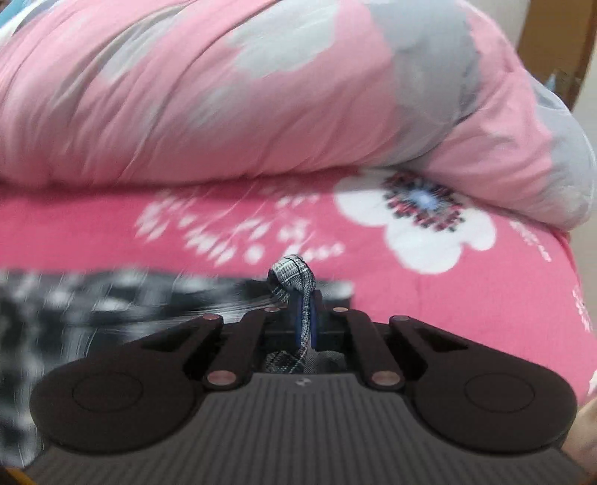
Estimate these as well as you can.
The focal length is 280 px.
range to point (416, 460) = 3.7 cm
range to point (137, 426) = 4.1 cm
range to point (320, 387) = 6.0 cm
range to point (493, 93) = 24.5 cm
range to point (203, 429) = 4.4 cm
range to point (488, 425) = 4.1 cm
